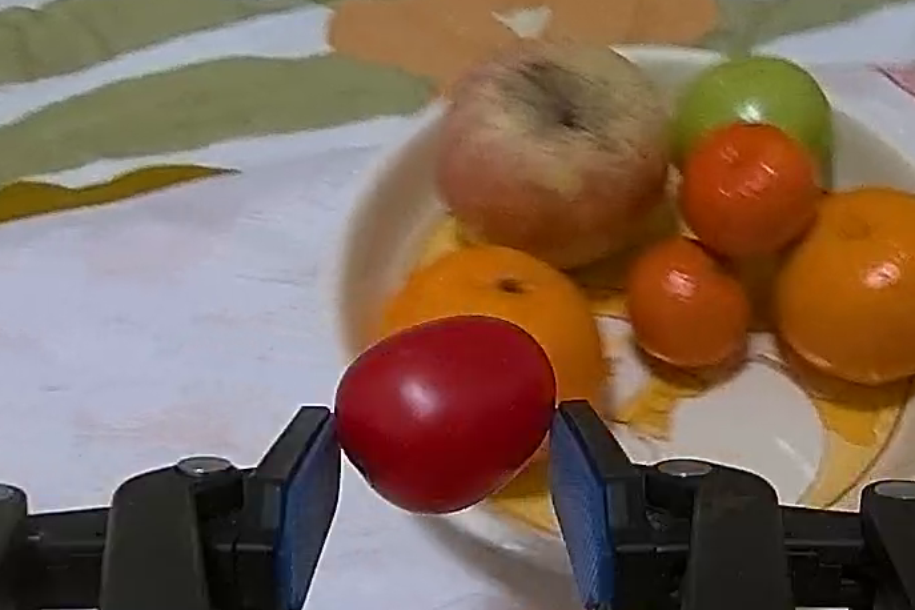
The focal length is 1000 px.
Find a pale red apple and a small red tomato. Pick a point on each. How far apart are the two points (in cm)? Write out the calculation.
Pale red apple: pixel (557, 136), depth ≈ 27.8 cm
Small red tomato: pixel (446, 406), depth ≈ 13.8 cm
Difference across the image ≈ 5.7 cm
Depth difference = 27.8 - 13.8 = 14.0 cm
Total distance = √(difference across the image² + depth difference²) = √(5.7² + 14.0²) = 15.1 cm
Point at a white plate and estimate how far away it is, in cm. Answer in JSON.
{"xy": [757, 424], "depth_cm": 27.3}
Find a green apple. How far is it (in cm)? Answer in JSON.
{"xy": [757, 88], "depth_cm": 30.2}
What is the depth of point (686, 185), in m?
0.273
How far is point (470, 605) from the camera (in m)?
0.248
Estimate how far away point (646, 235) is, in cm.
31.1
